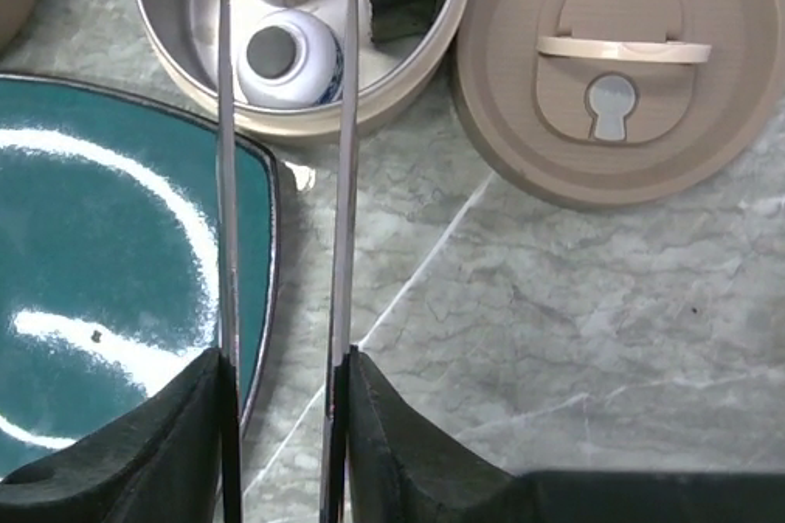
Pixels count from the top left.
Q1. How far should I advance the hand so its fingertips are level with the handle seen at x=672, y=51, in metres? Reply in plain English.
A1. The approach depth from the fingertips to the handle seen at x=672, y=51 is about 0.102 m.

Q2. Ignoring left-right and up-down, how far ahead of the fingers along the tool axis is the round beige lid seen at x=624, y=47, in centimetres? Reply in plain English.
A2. Looking down the gripper's axis, the fingertips are behind the round beige lid seen at x=624, y=47 by 10.6 cm.

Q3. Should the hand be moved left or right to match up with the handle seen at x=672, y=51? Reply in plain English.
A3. Horizontally, the handle seen at x=672, y=51 is offset from the gripper to the right.

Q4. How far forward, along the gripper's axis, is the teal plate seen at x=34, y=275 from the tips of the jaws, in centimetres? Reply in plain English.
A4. Only counting the approach direction, the teal plate seen at x=34, y=275 is forward of the fingertip plane by 8.9 cm.

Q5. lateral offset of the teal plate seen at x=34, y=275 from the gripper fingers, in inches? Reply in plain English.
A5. Measured left/right from the fingertips, the teal plate seen at x=34, y=275 sits 4.4 in to the left.

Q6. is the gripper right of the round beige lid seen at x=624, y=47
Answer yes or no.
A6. No

